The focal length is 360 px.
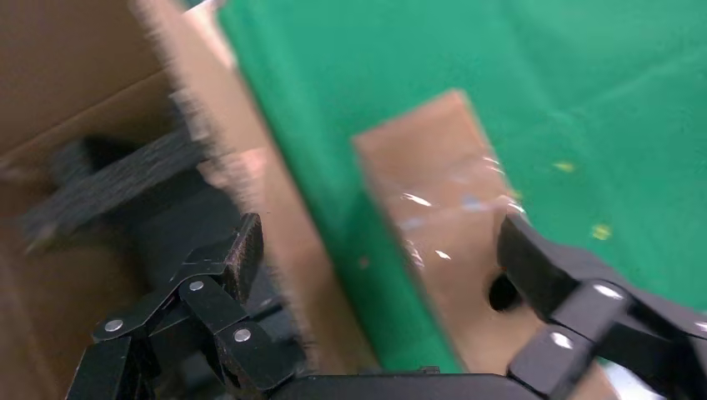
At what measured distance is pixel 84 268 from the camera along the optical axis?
41.4cm

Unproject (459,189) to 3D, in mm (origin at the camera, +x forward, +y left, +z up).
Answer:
(162, -47, 7)

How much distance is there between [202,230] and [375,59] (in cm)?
29.5

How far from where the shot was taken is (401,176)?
0.536 ft

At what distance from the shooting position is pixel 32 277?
37.8 centimetres

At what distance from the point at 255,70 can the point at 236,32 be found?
0.048 m

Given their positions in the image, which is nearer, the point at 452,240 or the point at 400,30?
the point at 452,240

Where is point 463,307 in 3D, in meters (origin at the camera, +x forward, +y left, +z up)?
(0.169, -0.051, -0.048)

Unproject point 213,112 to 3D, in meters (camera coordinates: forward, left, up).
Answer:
(0.208, 0.081, 0.053)

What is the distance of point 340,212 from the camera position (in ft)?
1.324

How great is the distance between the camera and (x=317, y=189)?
403 millimetres

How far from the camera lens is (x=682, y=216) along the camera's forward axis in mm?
398

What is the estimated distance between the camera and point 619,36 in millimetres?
394

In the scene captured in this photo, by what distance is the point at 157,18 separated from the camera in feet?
0.656

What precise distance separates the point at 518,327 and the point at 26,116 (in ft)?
1.441

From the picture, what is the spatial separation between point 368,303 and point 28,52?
0.375m

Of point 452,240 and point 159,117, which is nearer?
point 452,240

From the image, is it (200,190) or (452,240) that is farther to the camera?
(200,190)

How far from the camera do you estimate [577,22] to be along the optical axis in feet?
1.293

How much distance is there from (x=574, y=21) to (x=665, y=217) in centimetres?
23.9

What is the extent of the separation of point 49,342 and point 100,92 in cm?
26.2
